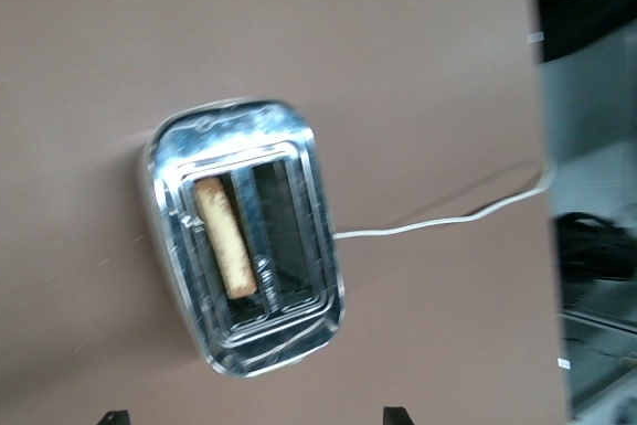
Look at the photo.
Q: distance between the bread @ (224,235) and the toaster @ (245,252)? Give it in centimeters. 2.6
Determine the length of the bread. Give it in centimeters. 11.0
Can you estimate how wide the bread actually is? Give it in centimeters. 2.7
